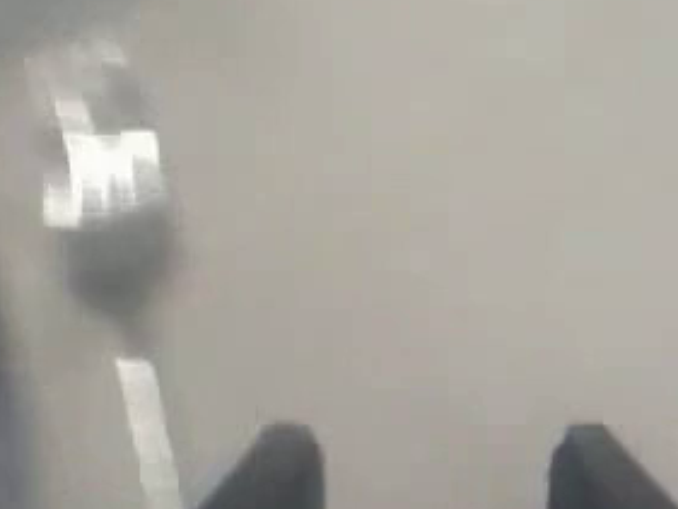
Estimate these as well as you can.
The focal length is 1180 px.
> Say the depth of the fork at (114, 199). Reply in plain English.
The distance between the camera and the fork at (114, 199) comes out to 30.7 centimeters.
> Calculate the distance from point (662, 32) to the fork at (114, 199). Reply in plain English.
A straight line from point (662, 32) to the fork at (114, 199) would be 15.2 centimeters long.
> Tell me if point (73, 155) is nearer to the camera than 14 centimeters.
No
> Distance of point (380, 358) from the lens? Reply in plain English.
From where the picture was taken, point (380, 358) is about 27.8 centimeters away.
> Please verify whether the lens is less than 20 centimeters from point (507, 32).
No
